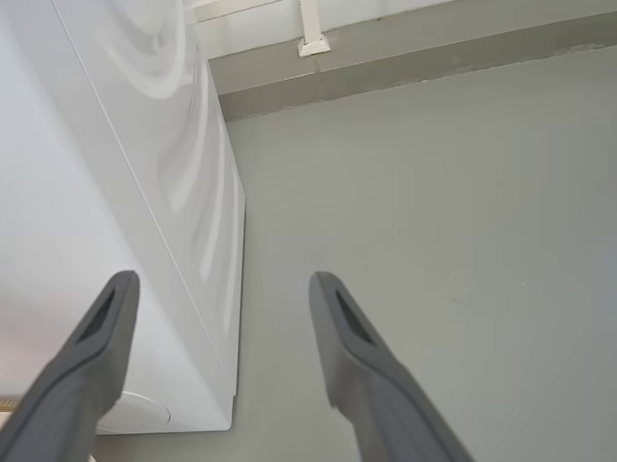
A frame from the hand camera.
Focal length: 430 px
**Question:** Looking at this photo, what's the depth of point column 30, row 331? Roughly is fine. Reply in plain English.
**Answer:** 33 cm or so.

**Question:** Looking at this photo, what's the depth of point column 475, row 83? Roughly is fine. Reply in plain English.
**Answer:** 107 cm or so.

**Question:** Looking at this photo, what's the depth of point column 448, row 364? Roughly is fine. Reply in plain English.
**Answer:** 55 cm or so.

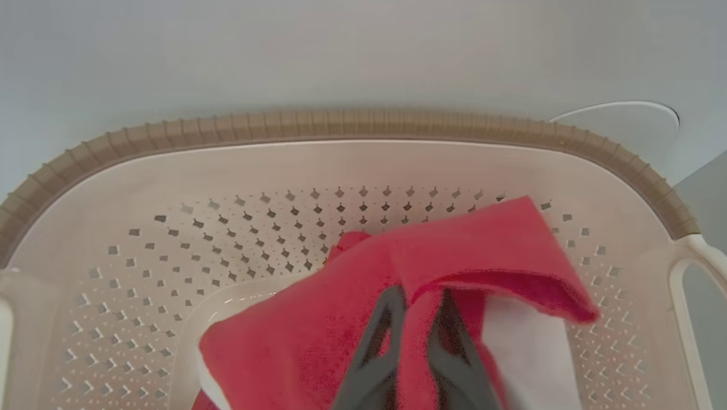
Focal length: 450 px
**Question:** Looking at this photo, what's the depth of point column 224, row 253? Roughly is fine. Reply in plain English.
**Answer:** 29 cm or so.

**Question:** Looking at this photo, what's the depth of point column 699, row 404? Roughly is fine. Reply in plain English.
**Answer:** 17 cm or so.

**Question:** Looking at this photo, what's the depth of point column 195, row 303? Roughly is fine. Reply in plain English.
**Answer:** 29 cm or so.

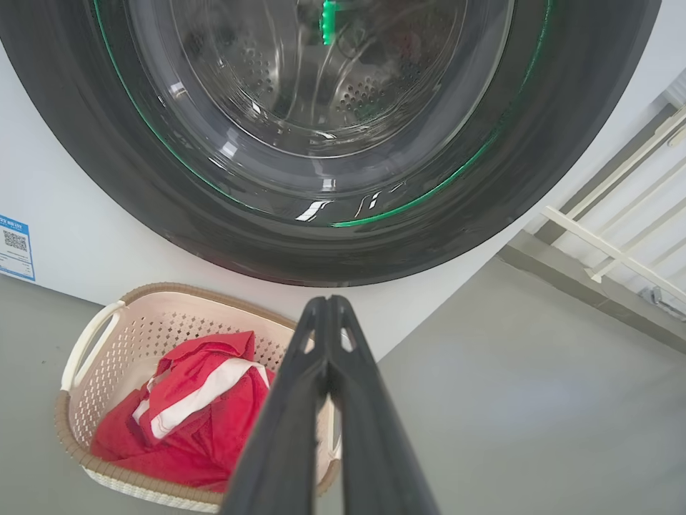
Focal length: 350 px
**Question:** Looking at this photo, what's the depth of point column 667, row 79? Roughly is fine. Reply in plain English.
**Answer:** 30 cm or so.

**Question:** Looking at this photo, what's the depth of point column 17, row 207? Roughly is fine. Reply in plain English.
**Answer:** 37 cm or so.

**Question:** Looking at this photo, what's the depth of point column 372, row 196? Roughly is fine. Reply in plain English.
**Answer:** 40 cm or so.

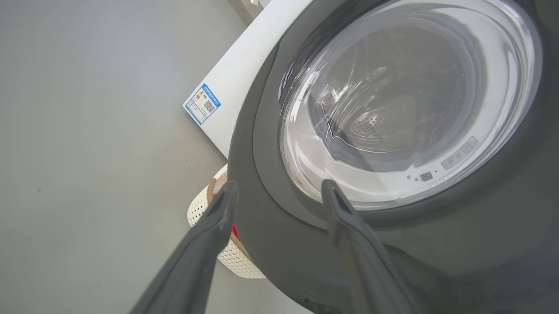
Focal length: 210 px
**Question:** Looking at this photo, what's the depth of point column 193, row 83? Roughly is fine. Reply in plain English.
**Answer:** 74 cm or so.

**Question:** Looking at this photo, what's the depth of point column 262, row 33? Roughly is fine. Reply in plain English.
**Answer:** 44 cm or so.

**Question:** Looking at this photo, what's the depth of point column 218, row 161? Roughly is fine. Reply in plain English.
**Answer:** 70 cm or so.

